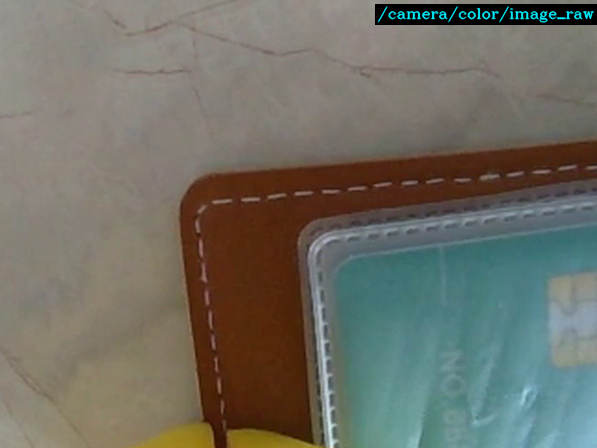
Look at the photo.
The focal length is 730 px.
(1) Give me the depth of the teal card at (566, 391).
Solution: approx. 90 mm
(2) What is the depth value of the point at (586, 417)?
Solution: approx. 92 mm
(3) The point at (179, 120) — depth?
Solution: approx. 83 mm
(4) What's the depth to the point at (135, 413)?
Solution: approx. 92 mm
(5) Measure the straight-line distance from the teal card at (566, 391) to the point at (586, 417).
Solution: approx. 4 mm
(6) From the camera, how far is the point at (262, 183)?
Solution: approx. 85 mm
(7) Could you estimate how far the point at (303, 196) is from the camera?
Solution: approx. 85 mm
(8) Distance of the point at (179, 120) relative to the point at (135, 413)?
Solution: approx. 38 mm
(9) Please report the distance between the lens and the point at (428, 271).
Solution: approx. 85 mm
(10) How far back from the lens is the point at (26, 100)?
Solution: approx. 79 mm
